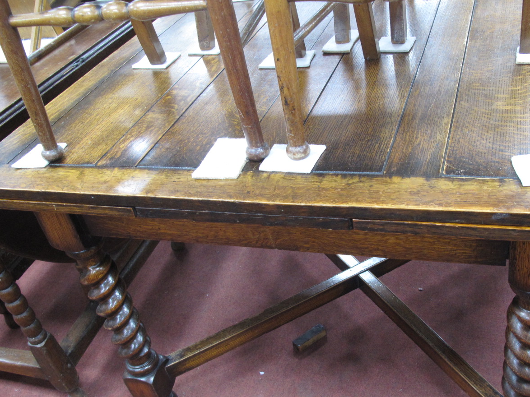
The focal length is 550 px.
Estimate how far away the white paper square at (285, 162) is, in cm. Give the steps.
Opposite edges: (259, 169), (325, 146)
True size ≈ 13.0 cm
Size in the image = sqrt((325 - 259)^2 + (169 - 146)^2) = 70 px
Distance = focal length * true size / size in the image = 550 * 13.0 / 70 = 102.1 cm
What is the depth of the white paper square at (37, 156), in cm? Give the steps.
Opposite edges: (11, 166), (67, 144)
True size ≈ 12.3 cm
Size in the image = sqrt((67 - 11)^2 + (166 - 144)^2) = 60 px
Distance = focal length * true size / size in the image = 550 * 12.3 / 60 = 112.8 cm
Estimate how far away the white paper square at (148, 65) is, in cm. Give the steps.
Opposite edges: (132, 65), (179, 57)
True size ≈ 12.7 cm
Size in the image = sqrt((179 - 132)^2 + (65 - 57)^2) = 48 px
Distance = focal length * true size / size in the image = 550 * 12.7 / 48 = 145.5 cm
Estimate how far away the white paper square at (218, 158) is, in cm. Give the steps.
Opposite edges: (192, 177), (245, 139)
True size ≈ 12.4 cm
Size in the image = sqrt((245 - 192)^2 + (177 - 139)^2) = 65 px
Distance = focal length * true size / size in the image = 550 * 12.4 / 65 = 104.9 cm
